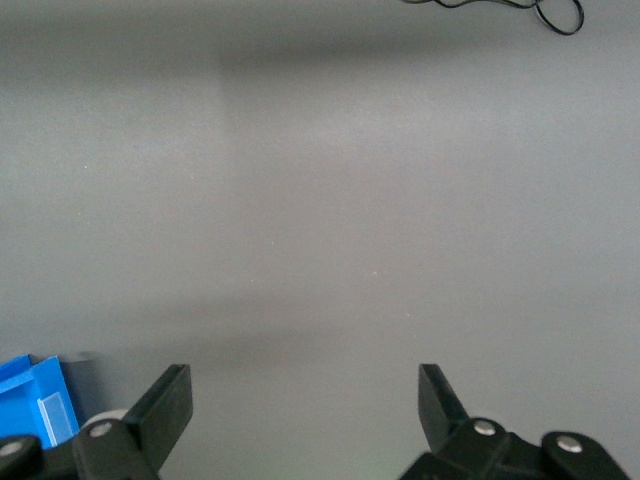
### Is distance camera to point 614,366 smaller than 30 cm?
No

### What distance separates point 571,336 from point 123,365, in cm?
Approx. 72.4 cm

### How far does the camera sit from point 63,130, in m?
Approx. 0.552 m

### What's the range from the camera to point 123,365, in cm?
Approx. 60.7 cm

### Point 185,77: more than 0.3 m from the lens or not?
Yes

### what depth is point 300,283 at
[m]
Approx. 0.598 m

